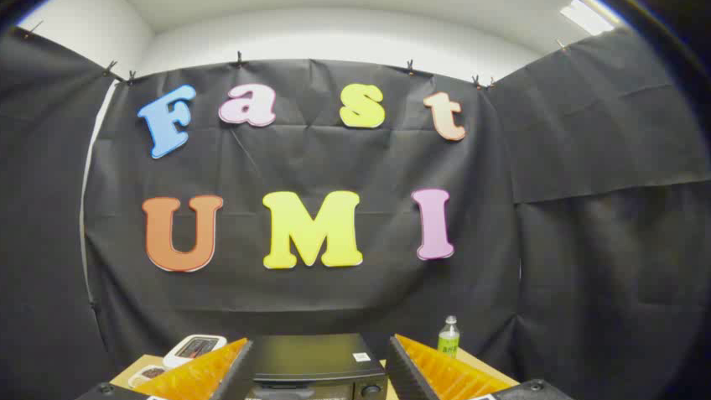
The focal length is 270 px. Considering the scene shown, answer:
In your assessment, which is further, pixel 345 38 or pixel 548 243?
pixel 345 38

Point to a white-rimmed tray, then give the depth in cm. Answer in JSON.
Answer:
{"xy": [194, 346], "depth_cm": 48.4}

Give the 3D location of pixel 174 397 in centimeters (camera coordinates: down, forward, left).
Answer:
(8.2, 5.5, 6.5)

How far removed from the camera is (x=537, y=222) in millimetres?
993

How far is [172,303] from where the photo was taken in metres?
0.701

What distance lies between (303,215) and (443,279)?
23.73 inches

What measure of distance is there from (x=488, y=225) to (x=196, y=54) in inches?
63.73

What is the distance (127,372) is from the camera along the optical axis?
0.393 metres

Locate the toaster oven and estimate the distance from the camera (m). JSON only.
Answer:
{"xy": [313, 382], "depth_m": 0.358}

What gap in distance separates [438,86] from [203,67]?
110.4 cm

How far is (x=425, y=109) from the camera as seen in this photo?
1.133 meters

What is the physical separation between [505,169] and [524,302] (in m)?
0.705

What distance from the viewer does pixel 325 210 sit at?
93.3 centimetres

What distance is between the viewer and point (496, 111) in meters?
1.210

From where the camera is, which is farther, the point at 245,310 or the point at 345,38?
the point at 345,38

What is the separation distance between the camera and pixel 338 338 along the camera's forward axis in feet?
1.962

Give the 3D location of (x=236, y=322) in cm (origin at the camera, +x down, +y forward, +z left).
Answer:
(46.3, 75.0, 39.2)

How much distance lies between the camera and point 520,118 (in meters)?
1.074

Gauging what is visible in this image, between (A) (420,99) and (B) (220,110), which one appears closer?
(B) (220,110)

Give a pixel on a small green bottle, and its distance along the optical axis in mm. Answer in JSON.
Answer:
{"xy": [448, 337], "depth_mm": 609}
